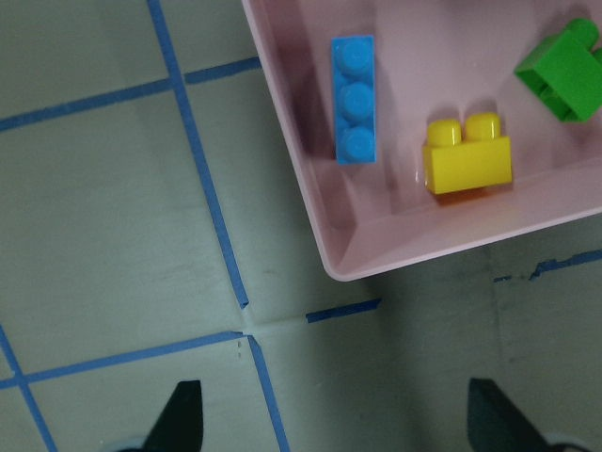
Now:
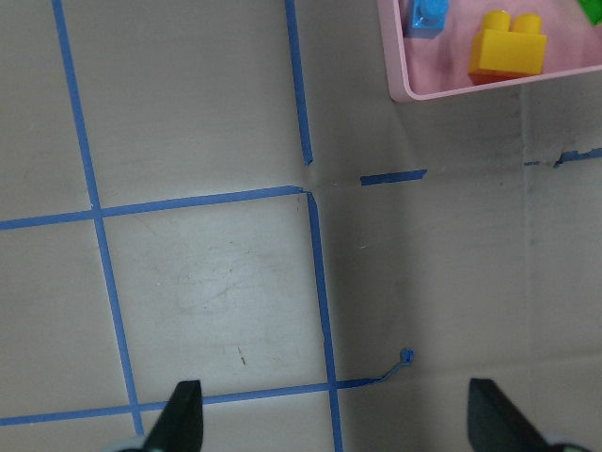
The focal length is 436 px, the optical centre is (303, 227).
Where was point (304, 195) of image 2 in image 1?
[244, 339]
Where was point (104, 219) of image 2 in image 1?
[30, 385]
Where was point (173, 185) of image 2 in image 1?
[97, 344]
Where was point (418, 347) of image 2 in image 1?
out of view
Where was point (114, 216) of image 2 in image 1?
[39, 381]
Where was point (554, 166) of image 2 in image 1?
[530, 279]
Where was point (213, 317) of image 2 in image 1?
out of view
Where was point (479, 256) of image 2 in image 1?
[451, 382]
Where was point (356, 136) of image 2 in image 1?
[295, 271]
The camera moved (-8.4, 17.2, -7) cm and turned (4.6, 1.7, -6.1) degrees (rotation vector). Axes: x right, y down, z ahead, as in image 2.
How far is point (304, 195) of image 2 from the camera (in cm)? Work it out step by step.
In image 1: (244, 339)
Lens distortion: small
Corrected for the turn = (244, 339) rotated by (-4.6, -1.7, 6.1) degrees = (215, 370)
Shift in y = 370 − 195 = 175 px
Pixels from centre = 370 − 227 = 143 px
Depth = (focal length × move down − pixels from centre × move ahead) ÷ shift = (436 × 17.2 − 143 × (-7)) ÷ 175 = (7499.2 − (-1001)) ÷ 175 = 8500.2 ÷ 175 = 48.6 cm
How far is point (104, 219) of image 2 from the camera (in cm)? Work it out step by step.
In image 1: (30, 385)
Lens distortion: small
Corrected for the turn = (30, 385) rotated by (-4.6, -1.7, 6.1) degrees = (-15, 397)
Shift in y = 397 − 219 = 178 px
Pixels from centre = 397 − 227 = 170 px
Depth = (focal length × move down − pixels from centre × move ahead) ÷ shift = (436 × 17.2 − 170 × (-7)) ÷ 178 = (7499.2 − (-1190)) ÷ 178 = 8689.2 ÷ 178 = 48.8 cm
